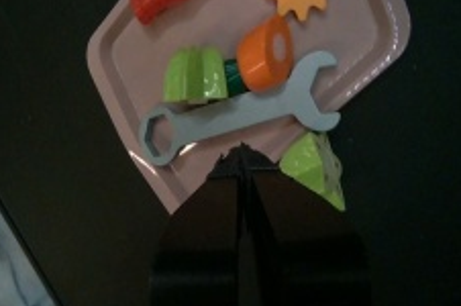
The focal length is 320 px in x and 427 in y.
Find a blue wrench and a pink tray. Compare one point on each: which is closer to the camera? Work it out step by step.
Blue wrench: pixel (239, 113), depth ≈ 23.8 cm
Pink tray: pixel (382, 7), depth ≈ 21.2 cm
Comparison: 21.2 < 23.8
Closer to the camera: pink tray
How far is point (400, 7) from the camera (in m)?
0.21
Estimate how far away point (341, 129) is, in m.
0.24
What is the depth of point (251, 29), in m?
0.23
